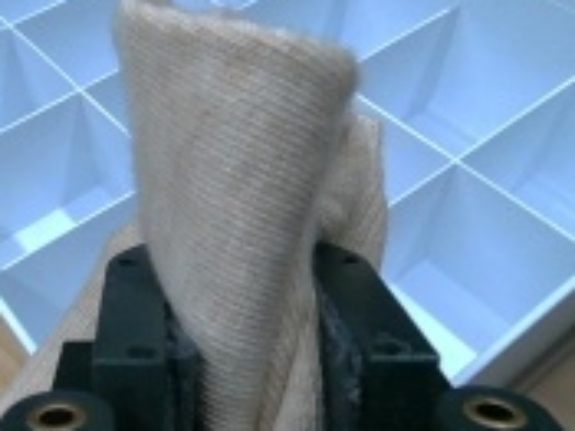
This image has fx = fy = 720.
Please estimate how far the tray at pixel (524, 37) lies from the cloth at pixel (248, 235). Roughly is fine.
My estimate is 267 millimeters.
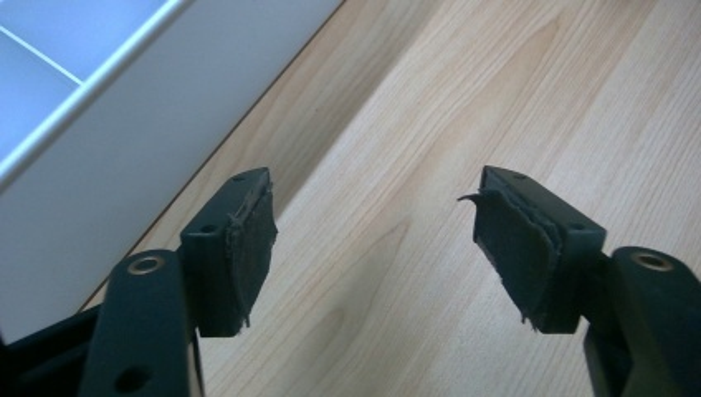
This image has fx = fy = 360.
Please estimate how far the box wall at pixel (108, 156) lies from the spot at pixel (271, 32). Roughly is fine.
My estimate is 82 millimeters.
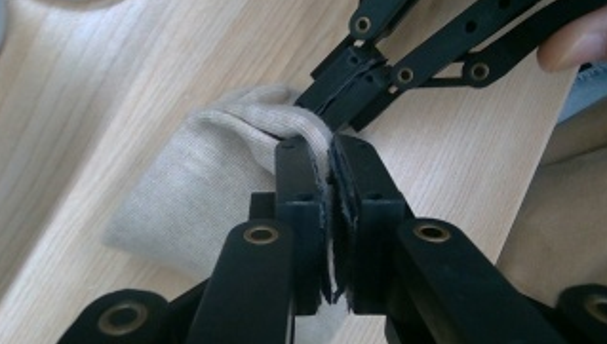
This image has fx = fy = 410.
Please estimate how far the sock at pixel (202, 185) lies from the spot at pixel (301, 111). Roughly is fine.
My estimate is 45 millimeters.
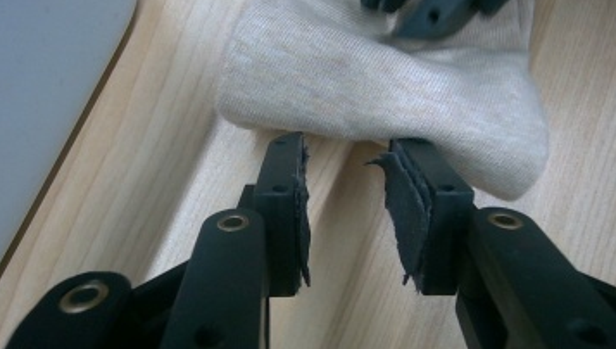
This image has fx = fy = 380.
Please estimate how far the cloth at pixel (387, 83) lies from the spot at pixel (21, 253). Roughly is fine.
My estimate is 130 millimeters.
